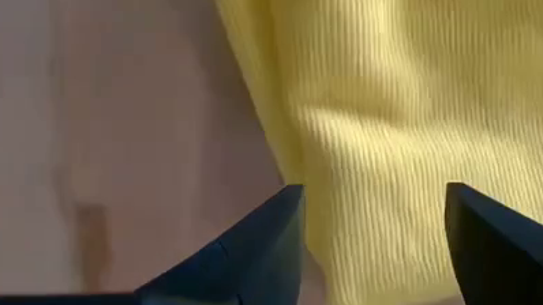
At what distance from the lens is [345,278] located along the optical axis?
13.2 centimetres

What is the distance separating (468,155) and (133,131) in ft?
0.403

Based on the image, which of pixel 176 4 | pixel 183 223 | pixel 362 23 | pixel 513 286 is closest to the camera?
pixel 513 286

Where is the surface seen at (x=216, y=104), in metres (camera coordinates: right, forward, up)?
(-0.020, 0.173, 0.019)

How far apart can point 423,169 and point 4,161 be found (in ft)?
0.510

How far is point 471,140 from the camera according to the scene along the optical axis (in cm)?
13.7

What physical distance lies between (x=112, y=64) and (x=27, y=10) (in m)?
0.033

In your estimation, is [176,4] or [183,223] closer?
[176,4]

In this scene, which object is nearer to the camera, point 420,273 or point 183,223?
point 420,273

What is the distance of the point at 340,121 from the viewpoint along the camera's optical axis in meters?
0.130

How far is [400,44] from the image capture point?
0.130m

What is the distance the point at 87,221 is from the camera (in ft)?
0.622

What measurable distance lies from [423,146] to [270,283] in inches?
3.14

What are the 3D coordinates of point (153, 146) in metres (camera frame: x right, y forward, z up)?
(-0.044, 0.179, 0.003)

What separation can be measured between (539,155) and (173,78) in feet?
0.436

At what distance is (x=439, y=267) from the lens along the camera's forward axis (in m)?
0.130

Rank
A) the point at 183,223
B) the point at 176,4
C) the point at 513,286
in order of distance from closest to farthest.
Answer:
the point at 513,286 < the point at 176,4 < the point at 183,223

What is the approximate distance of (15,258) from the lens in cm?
19.6

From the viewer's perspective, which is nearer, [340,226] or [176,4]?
[340,226]

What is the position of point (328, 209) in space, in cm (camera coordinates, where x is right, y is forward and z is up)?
(1.7, 13.1, -1.7)

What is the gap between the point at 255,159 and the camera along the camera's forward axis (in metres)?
0.178

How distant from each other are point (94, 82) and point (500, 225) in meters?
0.148

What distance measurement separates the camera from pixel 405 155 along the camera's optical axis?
0.431 feet
